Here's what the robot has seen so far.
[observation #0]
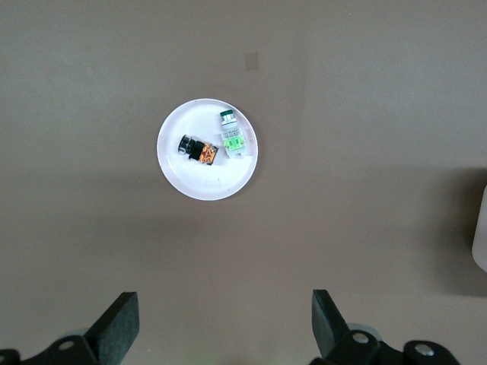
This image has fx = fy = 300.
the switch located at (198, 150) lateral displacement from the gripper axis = 7.5 cm to the left
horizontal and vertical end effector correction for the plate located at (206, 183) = 6.7 cm to the left and 3.3 cm up
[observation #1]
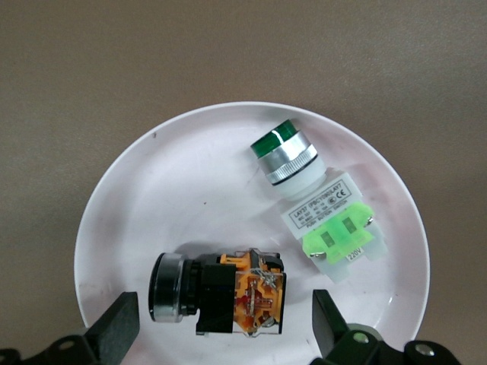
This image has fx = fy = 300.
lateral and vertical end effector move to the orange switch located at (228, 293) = 0.2 cm to the right and 1.2 cm up
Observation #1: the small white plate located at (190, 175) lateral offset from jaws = 2.0 cm to the left
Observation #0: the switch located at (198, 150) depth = 52.6 cm
